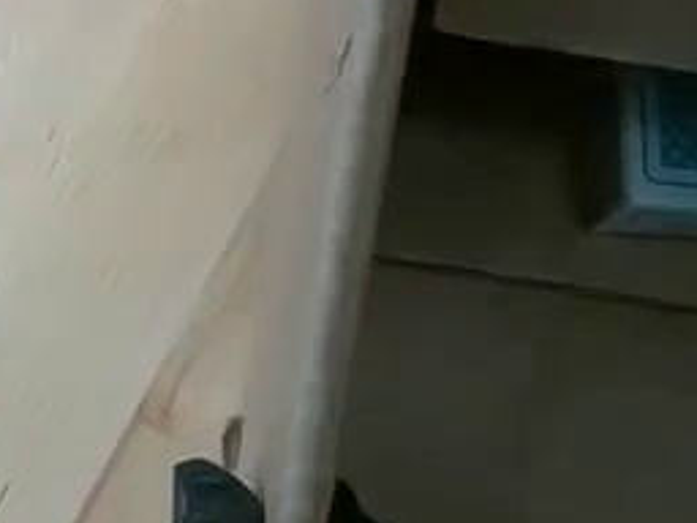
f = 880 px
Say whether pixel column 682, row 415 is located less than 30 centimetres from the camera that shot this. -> Yep.
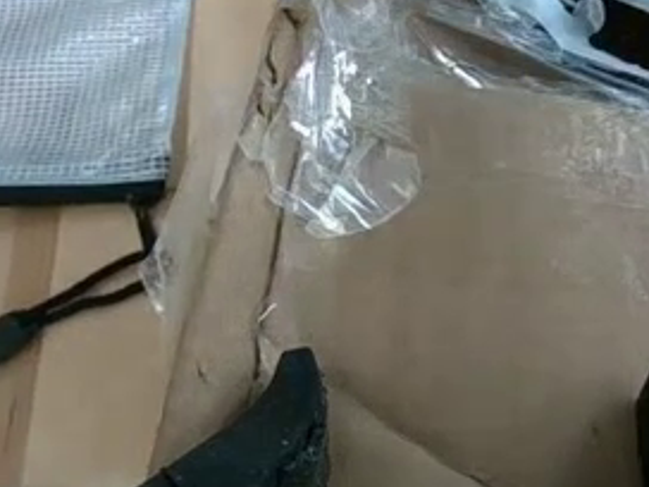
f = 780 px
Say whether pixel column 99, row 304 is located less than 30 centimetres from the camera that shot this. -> Yep.
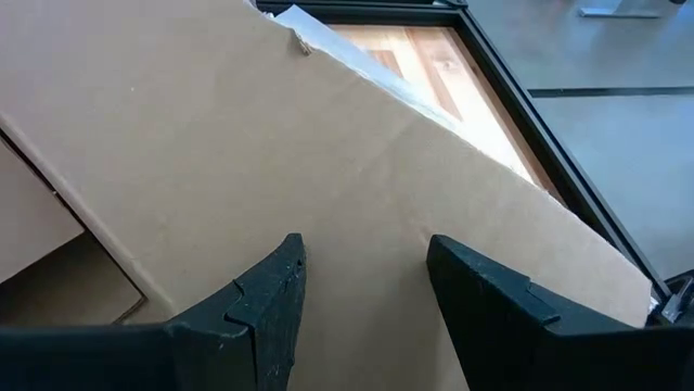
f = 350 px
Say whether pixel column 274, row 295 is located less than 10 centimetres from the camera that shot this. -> Yep.
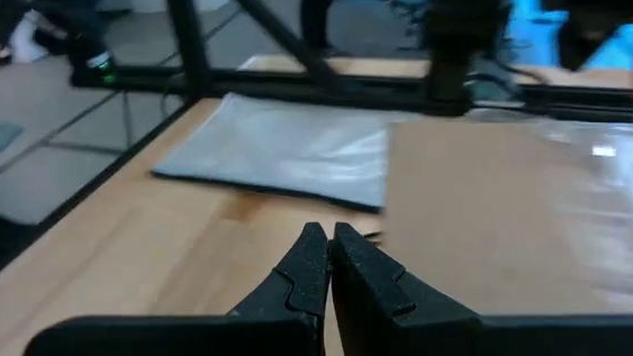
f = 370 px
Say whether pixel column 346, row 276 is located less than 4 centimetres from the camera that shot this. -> Nope.
